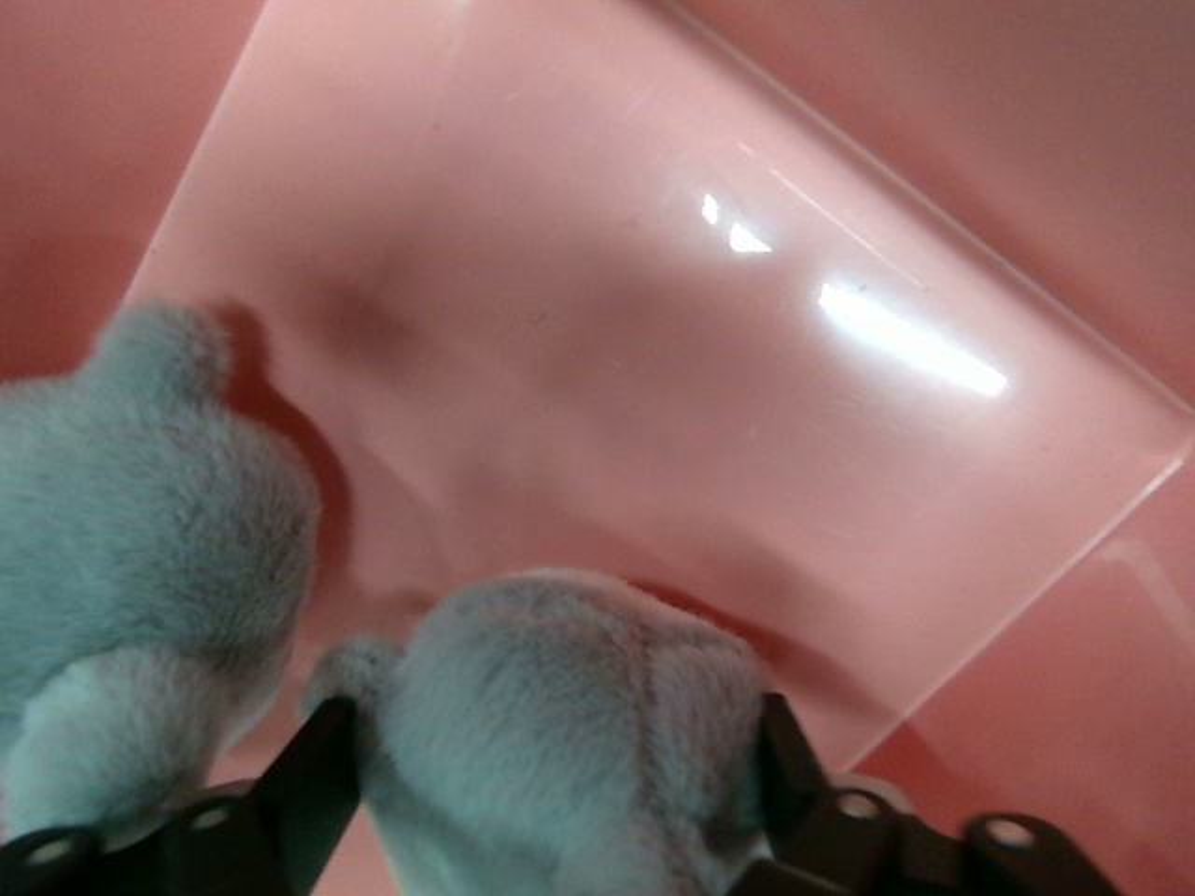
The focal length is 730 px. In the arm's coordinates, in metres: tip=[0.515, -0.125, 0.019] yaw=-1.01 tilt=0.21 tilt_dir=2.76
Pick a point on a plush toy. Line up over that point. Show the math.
Plush toy: pixel (557, 732)
Spot straight below the gripper: (554, 713)
Offset right in the image ≈ 0.011 m
Offset up in the image ≈ 0.025 m (measured in the arm's xy plane; from this camera angle, the point appears below the landing spot)
Image right, in the arm's axes = (cos(yaw), sin(yaw)) = (cos(-1.01), sin(-1.01)) = (0.532, -0.847)
Image up, in the arm's axes = (-sin(yaw), cos(yaw)) = (0.847, 0.532)
Move = offset right × image right + offset up × image up = 0.011 × (0.532, -0.847) + 0.025 × (0.847, 0.532) = (0.027, 0.004) m
Goal = tip + move = (0.515, -0.125) + (0.027, 0.004) = (0.542, -0.121) m
Length of the move = √(0.027² + 0.004²) = 0.027 m
Already lined up (within 0.02 m)? 0.027 ≥ 0.02, so no
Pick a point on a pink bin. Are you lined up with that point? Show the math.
Pink bin: pixel (777, 312)
Spot straight below the gripper: (554, 713)
Offset right in the image ≈ 0.047 m
Offset up in the image ≈ 0.088 m
Image right, in the arm's axes = (cos(yaw), sin(yaw)) = (cos(-1.01), sin(-1.01)) = (0.532, -0.847)
Image up, in the arm's axes = (-sin(yaw), cos(yaw)) = (0.847, 0.532)
Move = offset right × image right + offset up × image up = 0.047 × (0.532, -0.847) + 0.088 × (0.847, 0.532) = (0.100, 0.007) m
Goal = tip + move = (0.515, -0.125) + (0.100, 0.007) = (0.615, -0.118) m
Length of the move = √(0.100² + 0.007²) = 0.100 m
Lined up (within 0.02 m)? 0.100 ≥ 0.02, so no
